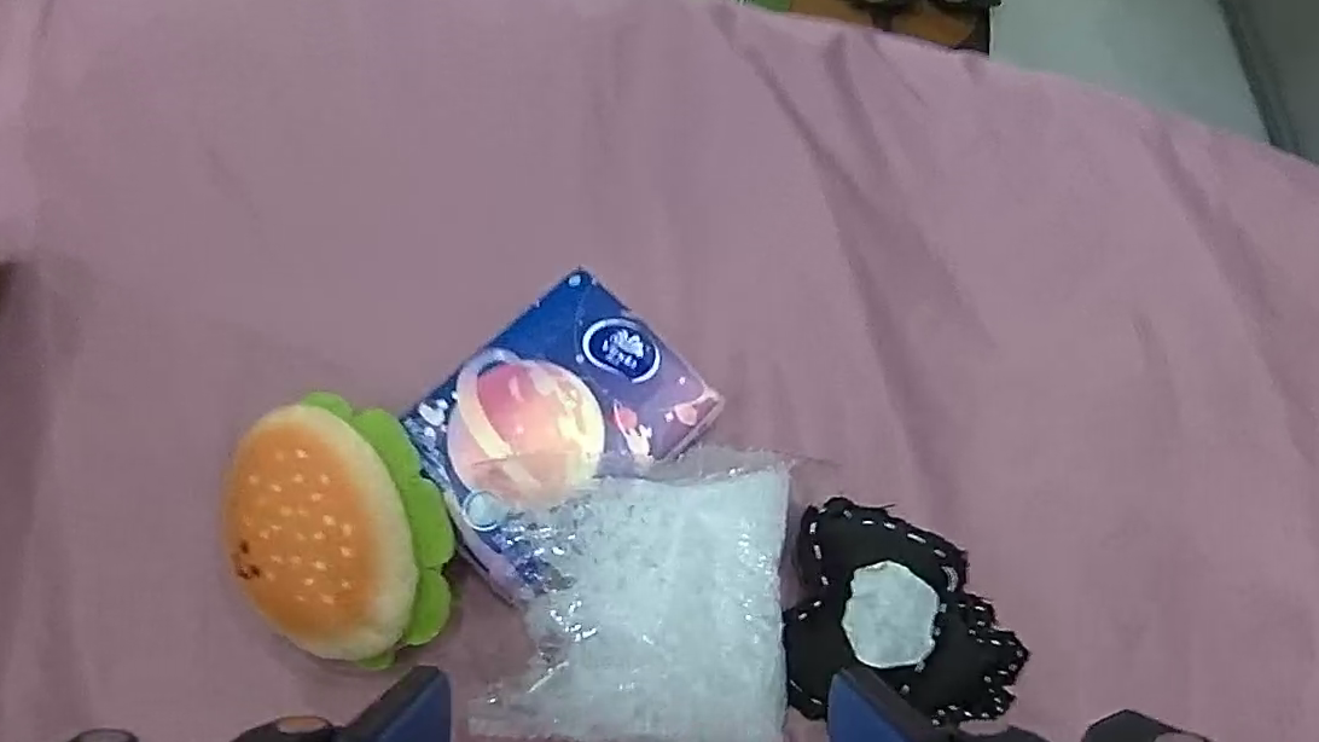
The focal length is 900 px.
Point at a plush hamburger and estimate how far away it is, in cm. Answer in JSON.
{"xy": [338, 539], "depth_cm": 18.6}
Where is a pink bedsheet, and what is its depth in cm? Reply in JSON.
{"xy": [1197, 403], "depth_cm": 25.8}
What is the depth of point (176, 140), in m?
0.244
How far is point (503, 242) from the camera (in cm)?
24.8
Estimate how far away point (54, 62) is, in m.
0.245
